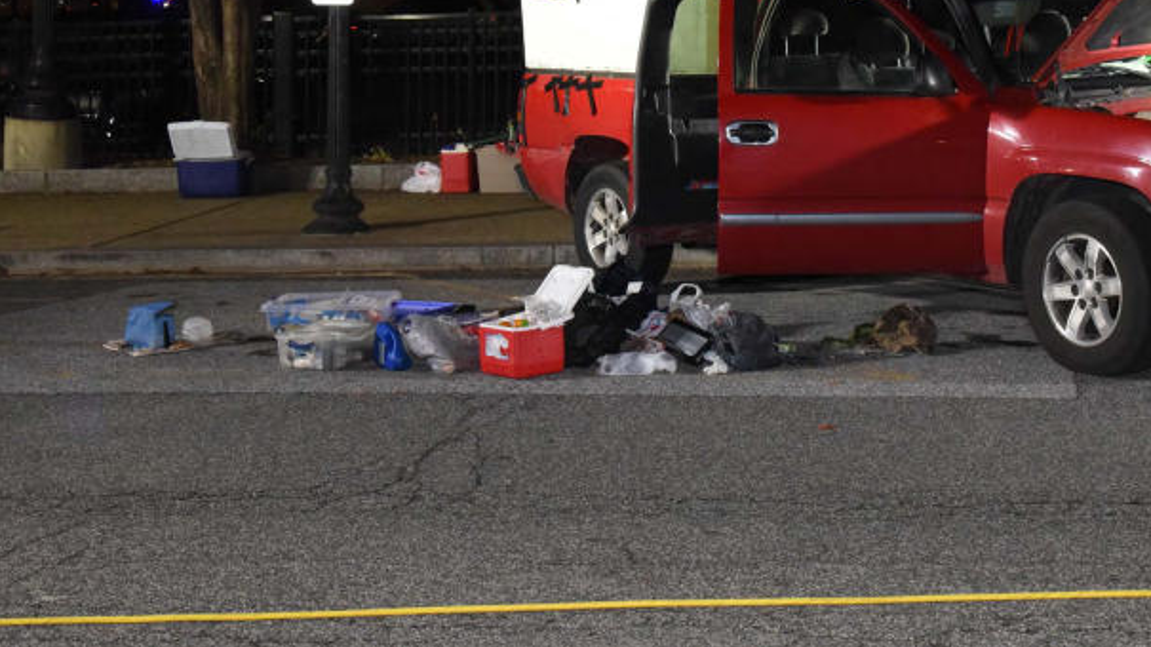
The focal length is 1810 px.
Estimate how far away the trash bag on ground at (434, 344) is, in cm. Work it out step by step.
Opposite edges: (401, 337), (477, 337)
Physical span ≈ 36.3 cm
Apparent span = 477 − 401 = 76 px
Depth = focal length × physical span ÷ apparent span = 1810 × 36.3 ÷ 76 = 864.5 cm
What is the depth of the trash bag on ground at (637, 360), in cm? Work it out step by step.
Opposite edges: (596, 367), (678, 361)
Physical span ≈ 38.2 cm
Apparent span = √((678 − 596)² + (367 − 361)²) = 82 px
Depth = focal length × physical span ÷ apparent span = 1810 × 38.2 ÷ 82 = 843.2 cm
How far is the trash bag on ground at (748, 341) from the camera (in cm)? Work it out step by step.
Opposite edges: (713, 347), (780, 347)
Physical span ≈ 32.3 cm
Apparent span = 780 − 713 = 67 px
Depth = focal length × physical span ÷ apparent span = 1810 × 32.3 ÷ 67 = 872.6 cm
